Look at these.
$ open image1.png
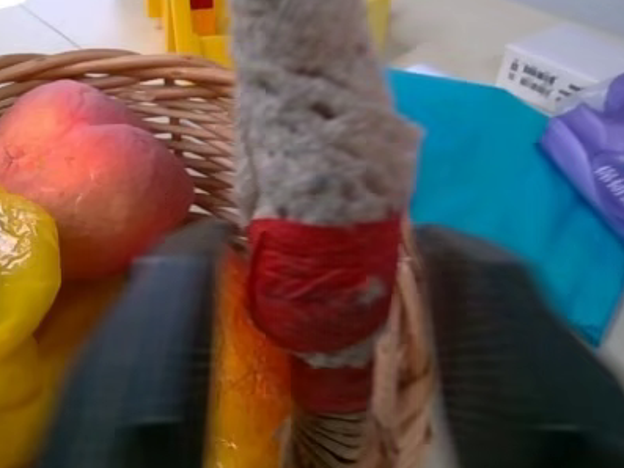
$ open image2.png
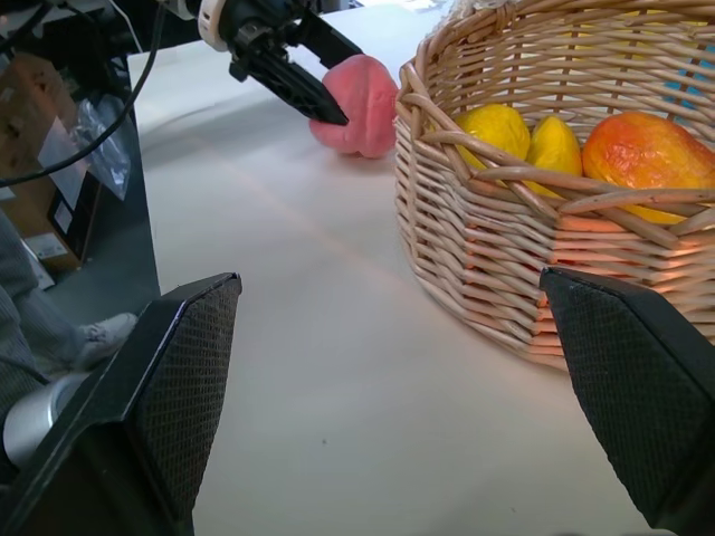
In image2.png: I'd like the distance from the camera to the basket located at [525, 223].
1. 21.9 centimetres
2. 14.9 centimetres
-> 2
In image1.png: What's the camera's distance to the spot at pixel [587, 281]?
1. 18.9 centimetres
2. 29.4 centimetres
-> 2
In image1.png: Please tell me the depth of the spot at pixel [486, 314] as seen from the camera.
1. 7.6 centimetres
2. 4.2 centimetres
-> 1
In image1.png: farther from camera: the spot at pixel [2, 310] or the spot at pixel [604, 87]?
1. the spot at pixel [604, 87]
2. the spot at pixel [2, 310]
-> 1
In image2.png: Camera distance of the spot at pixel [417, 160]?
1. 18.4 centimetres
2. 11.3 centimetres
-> 1
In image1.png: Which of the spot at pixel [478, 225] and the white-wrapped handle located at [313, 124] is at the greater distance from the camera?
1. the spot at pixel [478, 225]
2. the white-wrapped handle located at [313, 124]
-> 1
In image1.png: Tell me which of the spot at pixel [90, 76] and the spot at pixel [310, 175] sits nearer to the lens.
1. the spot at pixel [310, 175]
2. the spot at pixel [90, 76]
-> 1
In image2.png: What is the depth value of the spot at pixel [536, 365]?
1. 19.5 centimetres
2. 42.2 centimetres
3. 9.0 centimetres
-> 1
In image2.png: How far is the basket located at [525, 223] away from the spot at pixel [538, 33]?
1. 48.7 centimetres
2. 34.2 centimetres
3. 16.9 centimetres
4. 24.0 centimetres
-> 3
